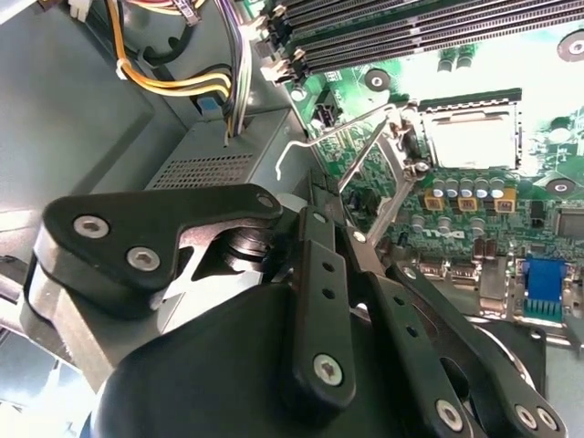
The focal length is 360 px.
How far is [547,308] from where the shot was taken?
215 millimetres

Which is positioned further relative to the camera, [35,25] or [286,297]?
[35,25]

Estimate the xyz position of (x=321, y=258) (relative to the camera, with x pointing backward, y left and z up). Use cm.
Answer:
(-9.4, -0.8, -1.1)

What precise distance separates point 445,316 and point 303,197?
69 millimetres

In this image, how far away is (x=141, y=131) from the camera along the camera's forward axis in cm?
24.2

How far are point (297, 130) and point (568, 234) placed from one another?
164 millimetres

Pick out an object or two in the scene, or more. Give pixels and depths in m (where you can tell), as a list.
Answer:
- cpu (470, 140): 0.167 m
- green board (410, 82): 0.164 m
- thin wire lever (307, 144)
- hinged metal plate (388, 182): 0.223 m
- blue connector (545, 278): 0.217 m

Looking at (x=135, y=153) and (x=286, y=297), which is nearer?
(x=286, y=297)

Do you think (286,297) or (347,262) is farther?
(347,262)

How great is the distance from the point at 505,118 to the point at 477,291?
12.8 centimetres

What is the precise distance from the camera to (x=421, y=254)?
272 mm

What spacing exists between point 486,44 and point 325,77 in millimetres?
71

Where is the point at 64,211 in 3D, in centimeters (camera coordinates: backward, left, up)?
(-7.4, 4.7, 0.1)

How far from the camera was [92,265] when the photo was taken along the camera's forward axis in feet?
0.221

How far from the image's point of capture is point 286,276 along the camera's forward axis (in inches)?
3.91

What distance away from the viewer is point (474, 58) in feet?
0.473

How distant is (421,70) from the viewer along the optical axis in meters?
0.157

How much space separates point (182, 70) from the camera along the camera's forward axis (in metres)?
0.226
